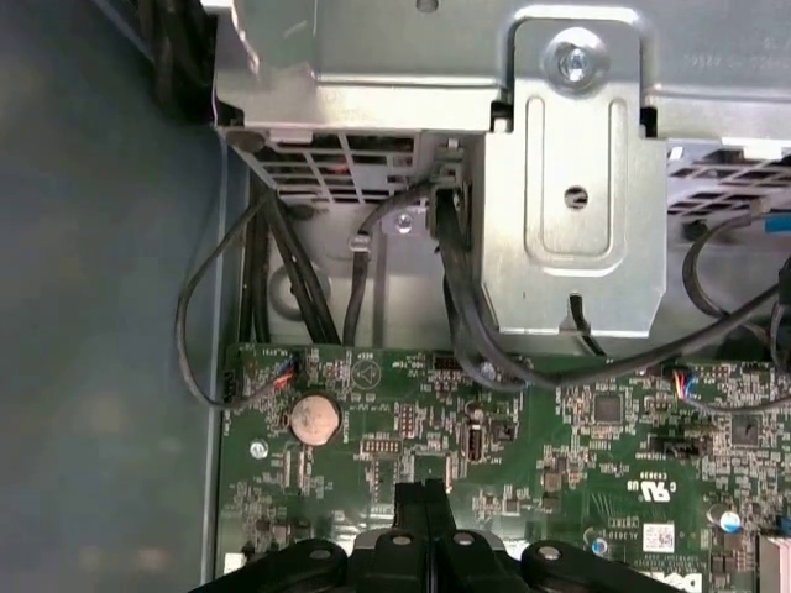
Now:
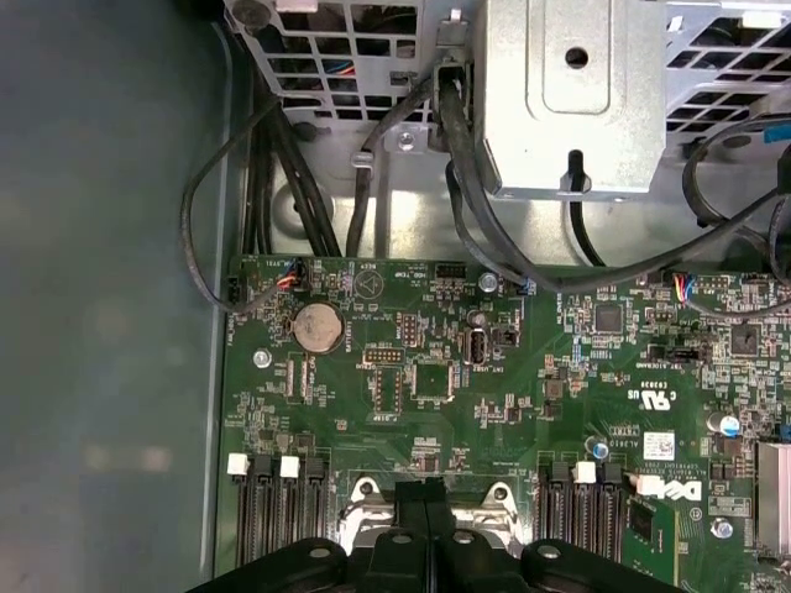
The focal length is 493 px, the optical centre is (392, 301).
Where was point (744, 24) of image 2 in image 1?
[745, 155]
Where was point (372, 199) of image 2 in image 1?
[370, 280]
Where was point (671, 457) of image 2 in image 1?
[671, 549]
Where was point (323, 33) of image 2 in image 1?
[318, 151]
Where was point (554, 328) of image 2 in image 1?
[553, 418]
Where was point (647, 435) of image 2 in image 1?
[646, 527]
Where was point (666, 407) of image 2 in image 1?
[666, 498]
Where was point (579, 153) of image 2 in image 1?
[578, 298]
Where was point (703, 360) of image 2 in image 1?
[704, 451]
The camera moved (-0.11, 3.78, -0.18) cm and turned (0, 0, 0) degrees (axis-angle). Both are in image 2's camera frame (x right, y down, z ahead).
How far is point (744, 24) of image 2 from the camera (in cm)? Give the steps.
Same point in image 1: (745, 155)
Lens distortion: small
Corrected for the turn = (745, 155) rotated by (0, 0, 0) degrees = (745, 155)
Disparity in y = 155 - 24 = 131 px
Pixels from centre = 155 - 301 = -146 px
Depth = (focal length * move down - pixels from centre * move ahead) / disparity = (493 * 3.78 - (-146) * (-0.18)) / 131 = (1863.54 - 26.28) / 131 = 1837.26 / 131 = 14.0 cm
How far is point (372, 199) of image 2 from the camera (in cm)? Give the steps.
Same point in image 1: (370, 280)
Lens distortion: small
Corrected for the turn = (370, 280) rotated by (0, 0, 0) degrees = (370, 280)
Disparity in y = 280 - 199 = 81 px
Pixels from centre = 280 - 301 = -21 px
Depth = (focal length * move down - pixels from centre * move ahead) / disparity = (493 * 3.78 - (-21) * (-0.18)) / 81 = (1863.54 - 3.78) / 81 = 1859.76 / 81 = 23.0 cm
